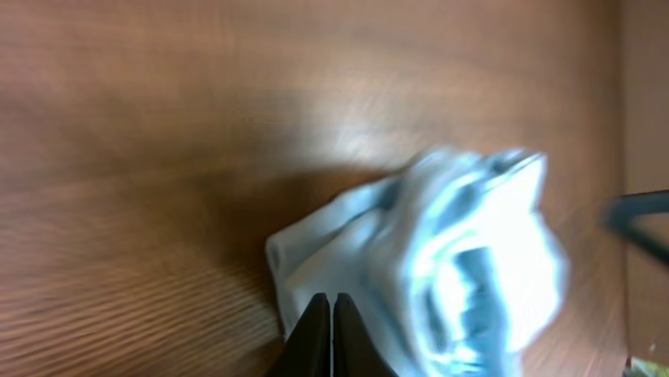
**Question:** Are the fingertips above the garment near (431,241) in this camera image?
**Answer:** Nope.

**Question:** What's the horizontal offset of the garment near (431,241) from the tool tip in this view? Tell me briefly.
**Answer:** Measured sideways from the fingers, the position of the garment near (431,241) is 32 mm right.

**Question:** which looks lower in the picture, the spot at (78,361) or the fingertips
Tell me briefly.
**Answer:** The spot at (78,361) is lower in the picture.

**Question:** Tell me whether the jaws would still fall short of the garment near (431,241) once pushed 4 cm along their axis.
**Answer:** nope

